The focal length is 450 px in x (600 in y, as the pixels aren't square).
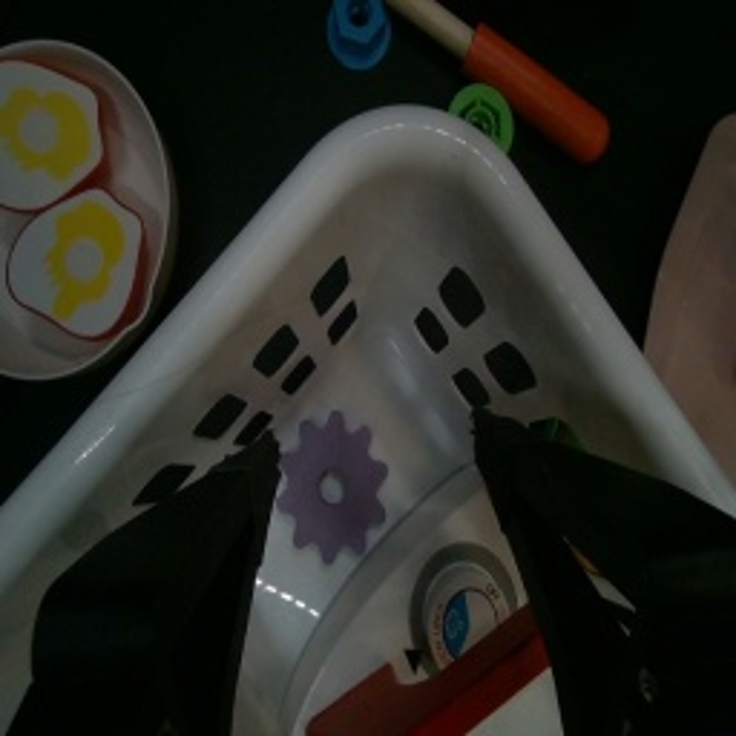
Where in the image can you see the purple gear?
(334, 481)

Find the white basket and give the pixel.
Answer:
(435, 219)

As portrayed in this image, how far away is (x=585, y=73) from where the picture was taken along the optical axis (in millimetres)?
288
